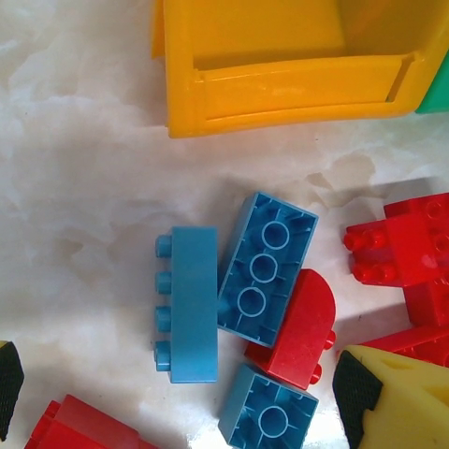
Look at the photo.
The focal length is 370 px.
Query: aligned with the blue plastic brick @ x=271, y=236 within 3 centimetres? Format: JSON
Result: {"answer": false}
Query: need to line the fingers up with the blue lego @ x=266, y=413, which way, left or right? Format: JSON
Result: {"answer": "right"}
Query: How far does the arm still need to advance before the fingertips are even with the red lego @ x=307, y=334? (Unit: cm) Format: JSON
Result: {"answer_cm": 5.0}
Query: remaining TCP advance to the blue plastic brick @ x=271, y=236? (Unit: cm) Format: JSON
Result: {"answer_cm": 8.5}
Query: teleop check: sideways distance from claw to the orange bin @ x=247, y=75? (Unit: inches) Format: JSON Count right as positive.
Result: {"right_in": 1.2}
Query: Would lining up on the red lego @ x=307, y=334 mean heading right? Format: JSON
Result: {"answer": true}
